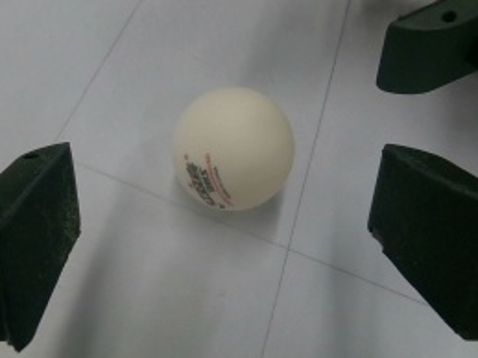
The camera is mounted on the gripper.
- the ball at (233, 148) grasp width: 3.7 cm.
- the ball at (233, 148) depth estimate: 11.5 cm.
